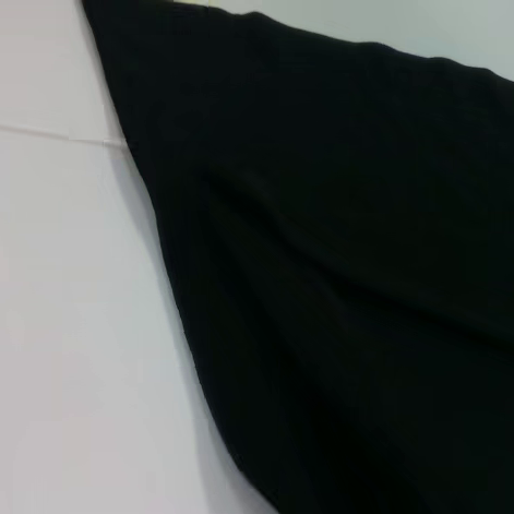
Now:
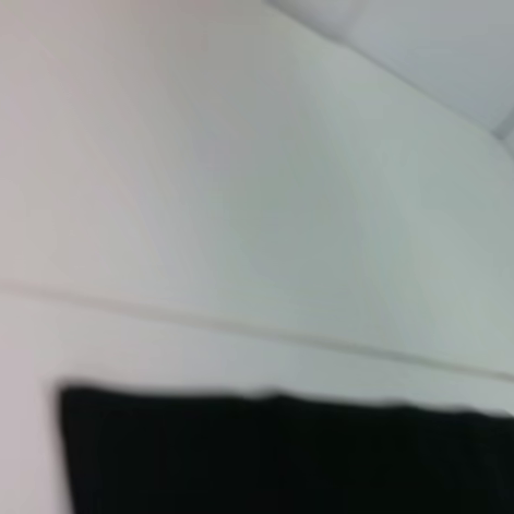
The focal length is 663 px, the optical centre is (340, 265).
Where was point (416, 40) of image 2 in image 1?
out of view
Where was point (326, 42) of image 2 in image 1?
out of view
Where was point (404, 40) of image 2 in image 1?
out of view
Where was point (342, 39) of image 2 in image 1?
out of view
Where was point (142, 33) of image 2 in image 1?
out of view
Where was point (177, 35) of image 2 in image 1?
out of view
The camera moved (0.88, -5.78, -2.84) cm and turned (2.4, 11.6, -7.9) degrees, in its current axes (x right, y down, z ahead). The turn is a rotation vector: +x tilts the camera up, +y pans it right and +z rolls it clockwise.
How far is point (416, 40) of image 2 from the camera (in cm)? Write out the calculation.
Match in image 1: out of view, so can't triangulate
Estimated depth ≈ 97.6 cm
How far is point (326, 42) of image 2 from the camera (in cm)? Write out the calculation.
Match in image 1: out of view, so can't triangulate
Estimated depth ≈ 88.9 cm
